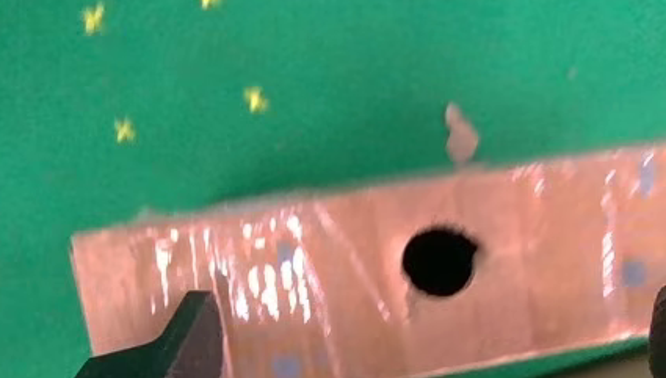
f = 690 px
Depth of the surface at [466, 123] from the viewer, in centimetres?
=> 39.7 centimetres
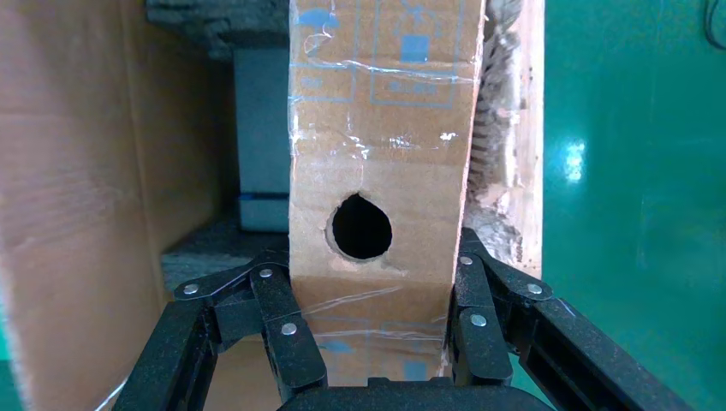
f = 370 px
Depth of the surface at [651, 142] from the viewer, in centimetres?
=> 36.1 centimetres
